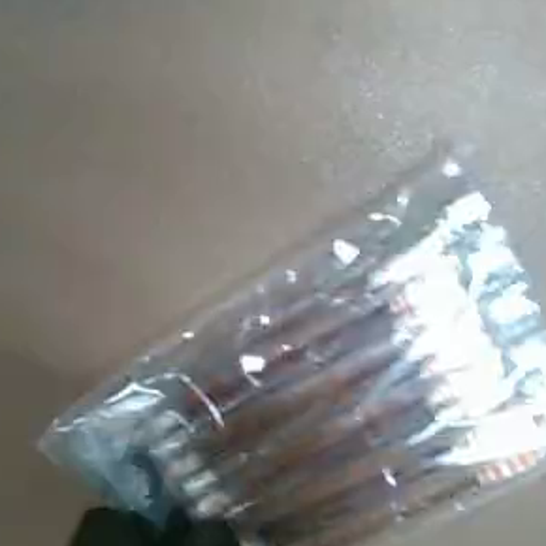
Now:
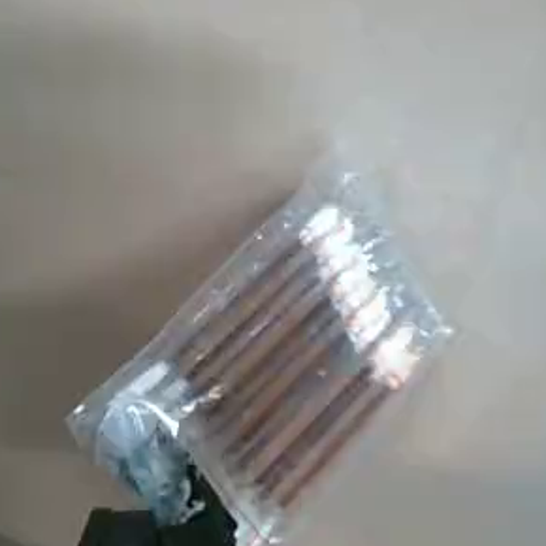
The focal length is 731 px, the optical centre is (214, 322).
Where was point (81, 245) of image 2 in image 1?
[44, 126]
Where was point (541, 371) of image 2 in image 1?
out of view
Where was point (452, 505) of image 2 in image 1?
out of view
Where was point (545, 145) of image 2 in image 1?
out of view
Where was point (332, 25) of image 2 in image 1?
out of view
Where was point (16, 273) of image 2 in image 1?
out of view
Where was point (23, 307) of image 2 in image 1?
out of view
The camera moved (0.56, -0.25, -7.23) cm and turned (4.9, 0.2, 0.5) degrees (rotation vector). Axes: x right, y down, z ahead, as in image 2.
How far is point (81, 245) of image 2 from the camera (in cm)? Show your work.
Same point in image 1: (44, 126)
Lens distortion: small
Without the rotation = (44, 126) rotated by (-4.9, -0.2, -0.5) degrees = (43, 193)
Parallax in y = 193 - 245 = -52 px
Pixels from centre = 193 - 322 = -129 px
Depth = (focal length * move down - pixels from centre * move ahead) / parallax = (731 * (-0.25) - (-129) * (-7.23)) / (-52) = (-182.75 - 932.67) / (-52) = -1115.42 / (-52) = 21.5 cm
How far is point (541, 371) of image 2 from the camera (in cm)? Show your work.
Same point in image 1: out of view, so can't triangulate
Estimated depth ~ 22.6 cm
